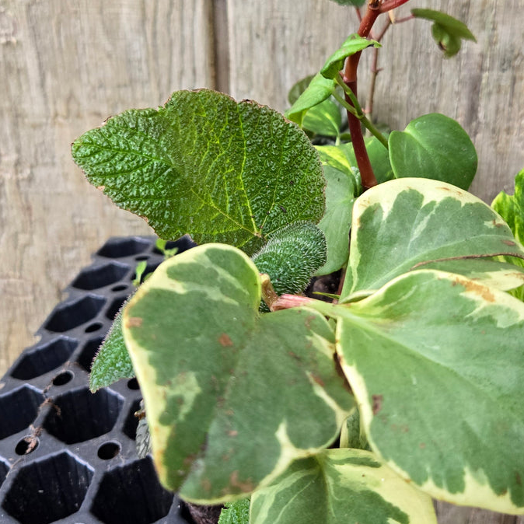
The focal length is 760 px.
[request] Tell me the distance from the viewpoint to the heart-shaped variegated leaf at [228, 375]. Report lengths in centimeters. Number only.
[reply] 23.3
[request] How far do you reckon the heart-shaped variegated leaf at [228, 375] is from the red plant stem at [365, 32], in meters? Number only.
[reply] 0.186
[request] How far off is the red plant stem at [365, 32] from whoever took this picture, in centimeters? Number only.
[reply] 36.0
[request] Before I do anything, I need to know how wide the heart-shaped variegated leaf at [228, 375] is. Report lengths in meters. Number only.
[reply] 0.073
